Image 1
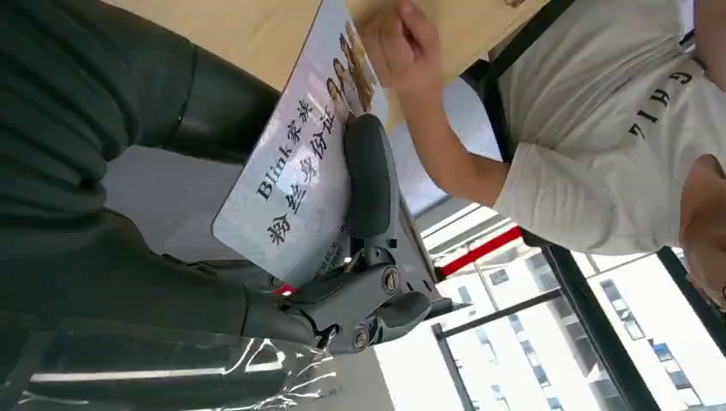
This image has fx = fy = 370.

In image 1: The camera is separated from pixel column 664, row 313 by 2.79 meters.
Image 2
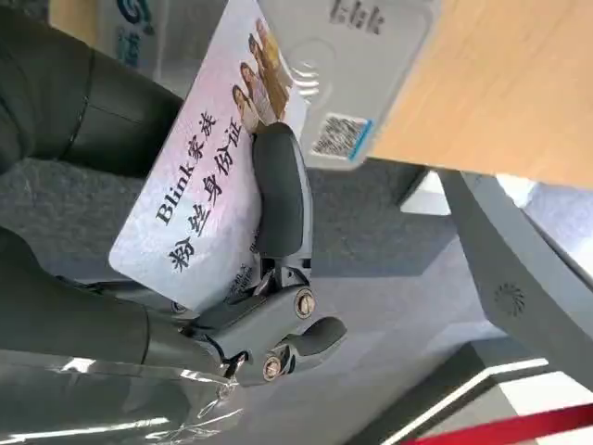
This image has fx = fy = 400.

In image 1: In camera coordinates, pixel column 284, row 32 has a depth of 0.39 meters.
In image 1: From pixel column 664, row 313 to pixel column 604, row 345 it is 0.49 meters.
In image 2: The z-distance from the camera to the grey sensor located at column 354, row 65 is 0.16 meters.
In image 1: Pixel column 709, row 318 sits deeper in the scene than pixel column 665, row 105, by 1.99 meters.
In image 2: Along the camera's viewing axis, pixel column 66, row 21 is 0.15 meters out.
